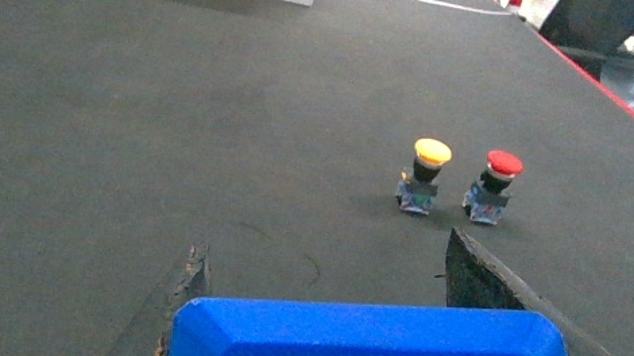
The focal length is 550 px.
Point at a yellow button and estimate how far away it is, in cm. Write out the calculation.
Location: (432, 151)
Endpoints: (416, 152), (451, 152)
Size in the image = 451 − 416 = 35 px
Actual size ≈ 3.8 cm
Depth = focal length × actual size / size in the image = 550 × 3.8 / 35 = 59.7 cm
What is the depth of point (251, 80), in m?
0.833
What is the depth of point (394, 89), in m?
0.913
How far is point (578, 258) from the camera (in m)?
0.588
